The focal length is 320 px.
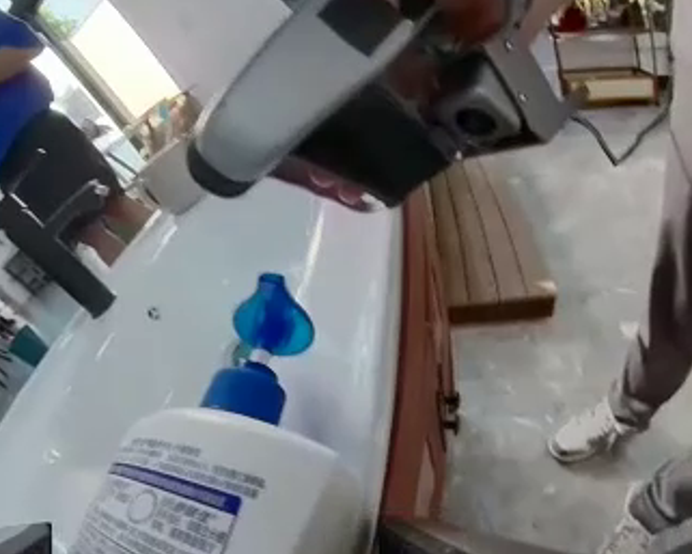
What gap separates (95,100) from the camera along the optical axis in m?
2.764

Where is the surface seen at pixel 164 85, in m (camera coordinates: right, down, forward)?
(-1.559, -1.991, 2.764)

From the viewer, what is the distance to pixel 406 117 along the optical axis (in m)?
0.145

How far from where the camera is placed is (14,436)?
0.609 feet

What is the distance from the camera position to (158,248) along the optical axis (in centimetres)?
41.1

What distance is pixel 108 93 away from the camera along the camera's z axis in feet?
9.060

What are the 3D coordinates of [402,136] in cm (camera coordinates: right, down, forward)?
(2.5, -5.9, 14.6)

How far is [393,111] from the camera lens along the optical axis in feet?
0.462

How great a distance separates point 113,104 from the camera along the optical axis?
2815 mm

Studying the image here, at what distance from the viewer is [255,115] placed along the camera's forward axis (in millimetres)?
98

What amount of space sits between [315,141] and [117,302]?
13.40 inches

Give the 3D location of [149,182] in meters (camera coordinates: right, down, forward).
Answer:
(-0.285, -0.163, 0.444)

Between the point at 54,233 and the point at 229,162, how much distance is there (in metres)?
0.325

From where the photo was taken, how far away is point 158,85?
277.0 centimetres
